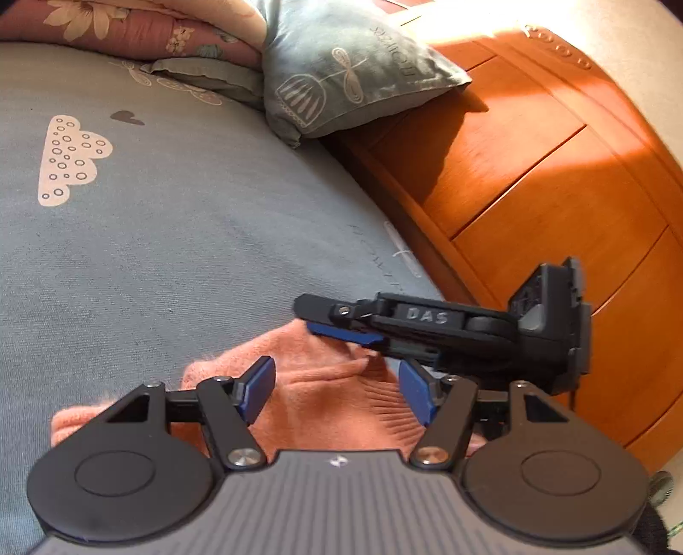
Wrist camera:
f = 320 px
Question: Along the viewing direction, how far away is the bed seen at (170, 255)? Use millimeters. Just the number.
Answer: 199

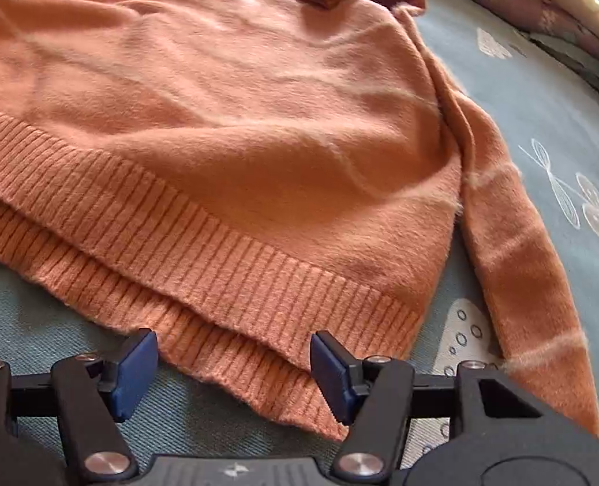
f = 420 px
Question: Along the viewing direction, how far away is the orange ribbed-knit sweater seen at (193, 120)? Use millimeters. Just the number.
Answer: 261

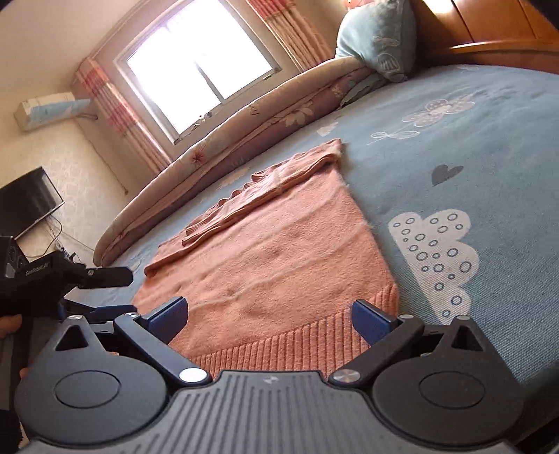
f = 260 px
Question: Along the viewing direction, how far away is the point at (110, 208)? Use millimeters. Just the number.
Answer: 2288

